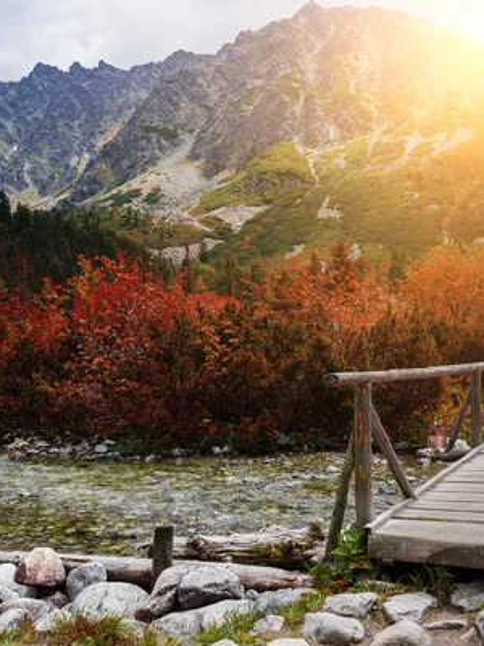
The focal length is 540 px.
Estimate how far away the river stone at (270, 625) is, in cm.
466.4
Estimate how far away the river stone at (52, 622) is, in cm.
487.9
